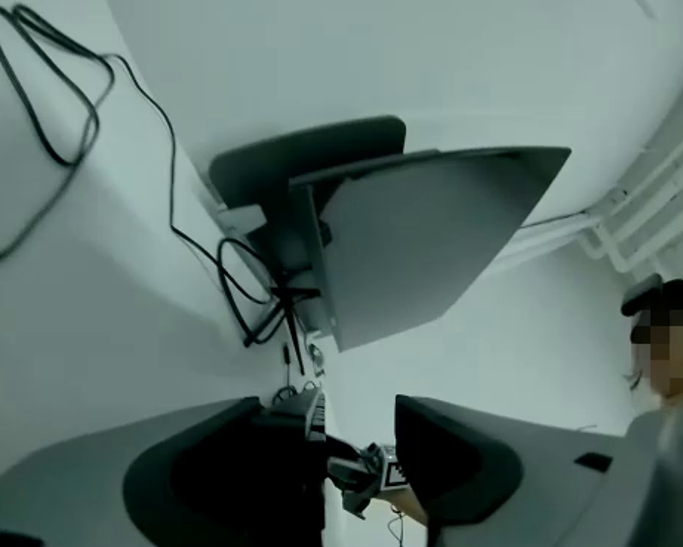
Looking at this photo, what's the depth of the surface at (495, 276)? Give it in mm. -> roughly 1204mm
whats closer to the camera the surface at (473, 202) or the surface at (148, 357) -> the surface at (148, 357)
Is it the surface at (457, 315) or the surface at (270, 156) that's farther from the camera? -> the surface at (457, 315)
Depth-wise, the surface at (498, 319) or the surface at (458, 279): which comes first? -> the surface at (458, 279)
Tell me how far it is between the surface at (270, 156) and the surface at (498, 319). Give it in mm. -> roughly 1338mm
